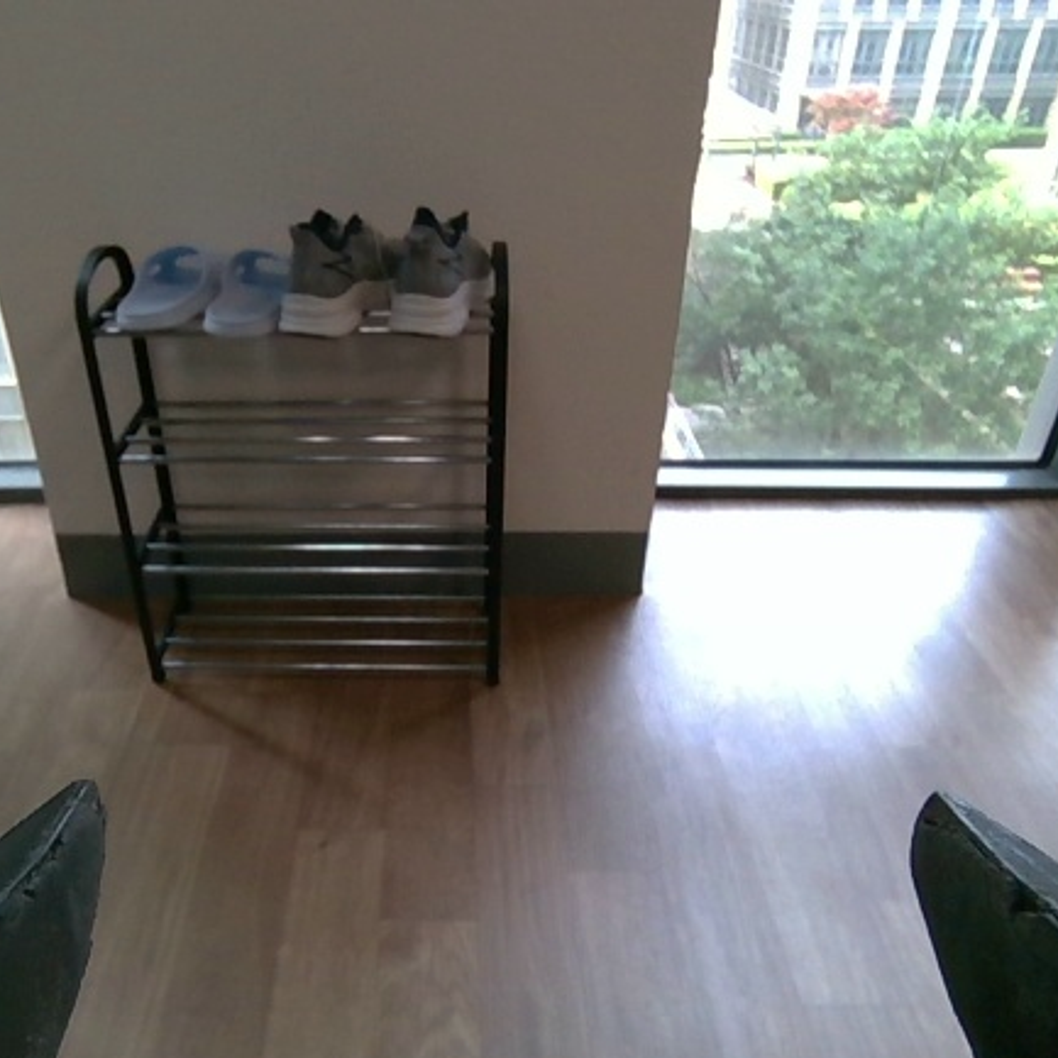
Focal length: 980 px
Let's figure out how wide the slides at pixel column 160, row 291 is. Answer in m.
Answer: Around 0.101 m, I'd say.
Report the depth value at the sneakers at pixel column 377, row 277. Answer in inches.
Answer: It's 45.9 in away.
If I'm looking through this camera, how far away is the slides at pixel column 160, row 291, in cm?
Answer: 116.9 cm from the camera.
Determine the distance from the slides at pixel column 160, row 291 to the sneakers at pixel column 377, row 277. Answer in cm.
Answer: Roughly 26.3 cm in a straight line.
